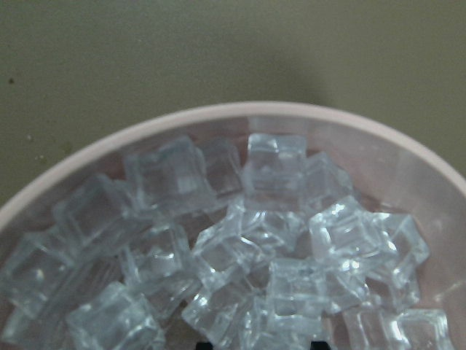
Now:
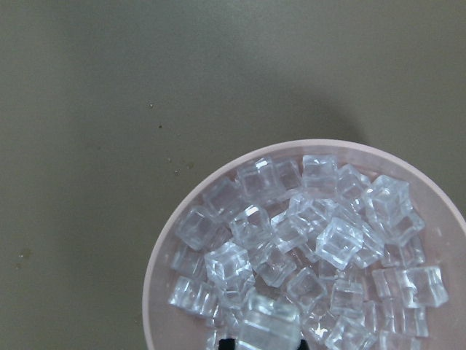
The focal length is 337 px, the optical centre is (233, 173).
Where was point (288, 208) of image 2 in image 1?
[224, 221]
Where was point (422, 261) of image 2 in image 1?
[418, 301]
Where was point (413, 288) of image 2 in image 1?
[405, 342]
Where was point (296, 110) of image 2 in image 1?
[238, 68]
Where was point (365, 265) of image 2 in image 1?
[335, 309]
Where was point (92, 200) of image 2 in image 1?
out of view
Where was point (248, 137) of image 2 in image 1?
[163, 106]
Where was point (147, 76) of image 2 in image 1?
out of view
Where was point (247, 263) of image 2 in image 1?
[149, 317]
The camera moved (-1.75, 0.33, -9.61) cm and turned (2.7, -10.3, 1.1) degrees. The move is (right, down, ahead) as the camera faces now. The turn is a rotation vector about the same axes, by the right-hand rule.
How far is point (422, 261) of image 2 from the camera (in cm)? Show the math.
In image 1: (418, 301)
Lens distortion: small
With the camera's turn undone = (418, 301) rotated by (-2.7, 10.3, -1.1) degrees = (515, 333)
Disparity in x = 515 − 422 = 93 px
Pixels from centre = 515 − 233 = 282 px
Depth = (focal length × move right − pixels from centre × move ahead) ÷ disparity = (337 × (-1.75) − 282 × (-9.61)) ÷ 93 = (-589.75 − (-2710.02)) ÷ 93 = 2120.27 ÷ 93 = 22.8 cm
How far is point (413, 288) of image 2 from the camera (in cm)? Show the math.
In image 1: (405, 342)
Lens distortion: small
With the camera's turn undone = (405, 342) rotated by (-2.7, 10.3, -1.1) degrees = (501, 380)
Disparity in y = 380 − 288 = 92 px
Pixels from centre = 380 − 173 = 207 px
Depth = (focal length × move down − pixels from centre × move ahead) ÷ disparity = (337 × 0.33 − 207 × (-9.61)) ÷ 92 = (111.21 − (-1989.27)) ÷ 92 = 2100.48 ÷ 92 = 22.8 cm
